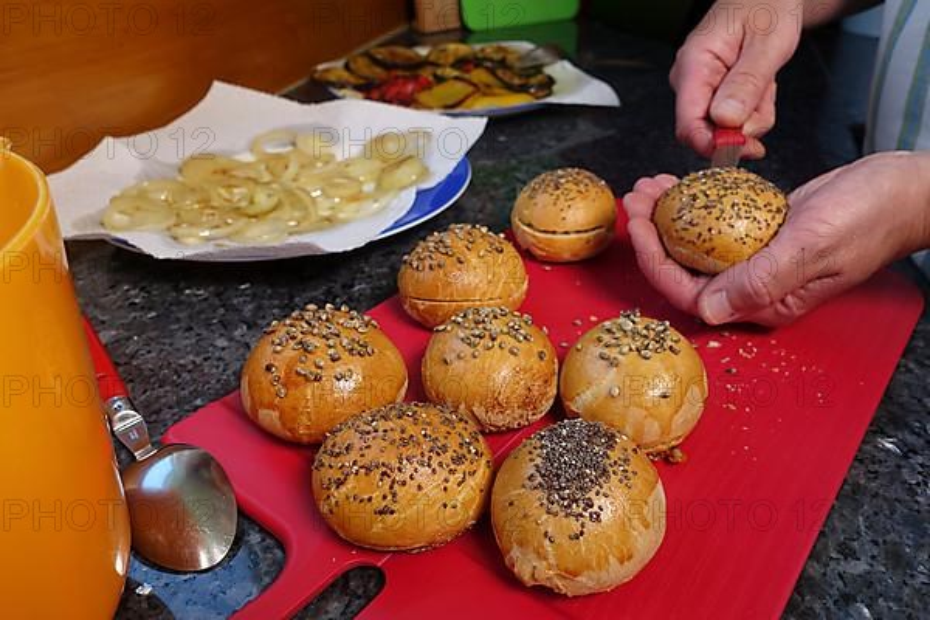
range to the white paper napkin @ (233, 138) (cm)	90.8
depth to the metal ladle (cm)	58.6
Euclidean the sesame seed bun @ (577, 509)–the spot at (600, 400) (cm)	8.2
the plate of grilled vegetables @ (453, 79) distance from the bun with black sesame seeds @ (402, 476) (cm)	49.6
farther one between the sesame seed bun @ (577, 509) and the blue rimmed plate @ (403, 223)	blue rimmed plate
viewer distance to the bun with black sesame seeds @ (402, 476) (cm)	57.9
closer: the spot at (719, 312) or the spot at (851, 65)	spot at (719, 312)
